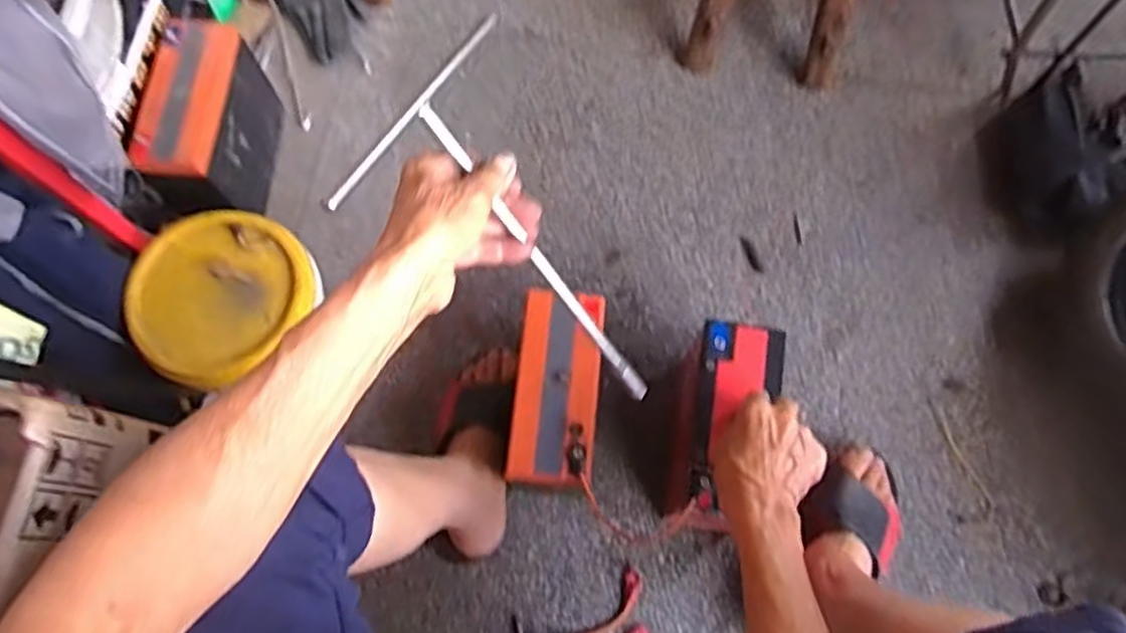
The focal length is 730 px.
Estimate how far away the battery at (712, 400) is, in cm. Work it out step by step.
Opposite edges: (740, 323), (705, 530)
True size: about 21.5 cm
Size in pixels = sqrt((740 - 705)^2 + (530 - 323)^2) = 210 px
Depth = focal length * true size / size in pixels = 730 * 21.5 / 210 = 74.7 cm
